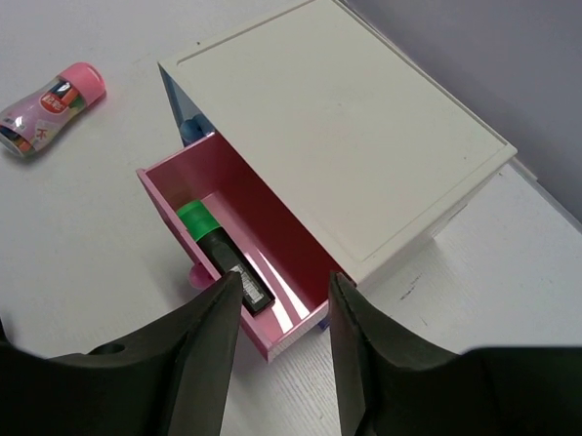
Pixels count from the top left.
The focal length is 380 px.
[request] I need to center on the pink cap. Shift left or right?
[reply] left
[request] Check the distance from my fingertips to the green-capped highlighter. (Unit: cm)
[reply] 15.3 cm
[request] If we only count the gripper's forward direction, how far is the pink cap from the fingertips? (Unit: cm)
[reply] 34.0 cm
